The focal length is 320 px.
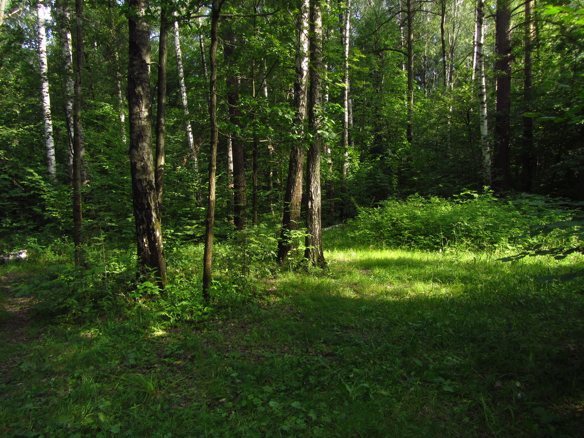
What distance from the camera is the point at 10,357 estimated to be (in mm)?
4020

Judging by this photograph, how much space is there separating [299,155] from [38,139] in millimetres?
14880

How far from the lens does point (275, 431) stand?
2.68m

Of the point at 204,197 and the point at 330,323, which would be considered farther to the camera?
the point at 204,197

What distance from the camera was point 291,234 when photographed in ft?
22.8

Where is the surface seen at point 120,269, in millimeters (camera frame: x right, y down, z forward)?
(-3002, 878, 5562)

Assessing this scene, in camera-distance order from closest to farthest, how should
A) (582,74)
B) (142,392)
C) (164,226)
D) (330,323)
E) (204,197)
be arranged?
(582,74) < (142,392) < (330,323) < (164,226) < (204,197)

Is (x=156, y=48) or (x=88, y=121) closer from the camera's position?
(x=88, y=121)

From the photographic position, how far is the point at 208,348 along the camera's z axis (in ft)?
13.3

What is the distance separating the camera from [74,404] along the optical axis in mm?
3049

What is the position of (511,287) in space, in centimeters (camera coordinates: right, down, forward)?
(353, 111, 514)

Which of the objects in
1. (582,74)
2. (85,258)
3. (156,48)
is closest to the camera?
(582,74)

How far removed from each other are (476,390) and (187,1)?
6.07 metres

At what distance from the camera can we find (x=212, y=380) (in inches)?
134

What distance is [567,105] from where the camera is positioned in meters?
9.38

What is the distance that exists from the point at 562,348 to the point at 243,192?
27.4ft

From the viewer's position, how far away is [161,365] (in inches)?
149

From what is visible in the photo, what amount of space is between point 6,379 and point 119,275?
2.01 metres

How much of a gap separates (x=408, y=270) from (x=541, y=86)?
32.4 feet

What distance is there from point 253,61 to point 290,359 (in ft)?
20.1

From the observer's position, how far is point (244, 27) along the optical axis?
7066 millimetres

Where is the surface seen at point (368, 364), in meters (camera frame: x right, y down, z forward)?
(0.85, 1.60, 3.52)

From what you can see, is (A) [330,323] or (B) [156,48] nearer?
(A) [330,323]
